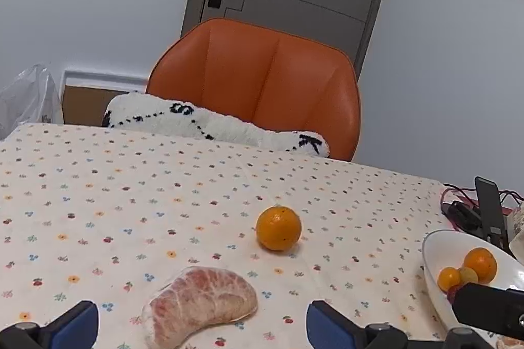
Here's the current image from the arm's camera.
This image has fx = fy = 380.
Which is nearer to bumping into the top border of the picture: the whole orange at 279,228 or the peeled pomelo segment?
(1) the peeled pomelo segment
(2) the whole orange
2
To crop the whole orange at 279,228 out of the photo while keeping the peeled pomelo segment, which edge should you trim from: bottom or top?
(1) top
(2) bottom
1
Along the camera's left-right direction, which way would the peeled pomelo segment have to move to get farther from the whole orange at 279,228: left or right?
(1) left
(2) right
1
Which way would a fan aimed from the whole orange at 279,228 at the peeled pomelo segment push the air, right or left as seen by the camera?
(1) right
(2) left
2
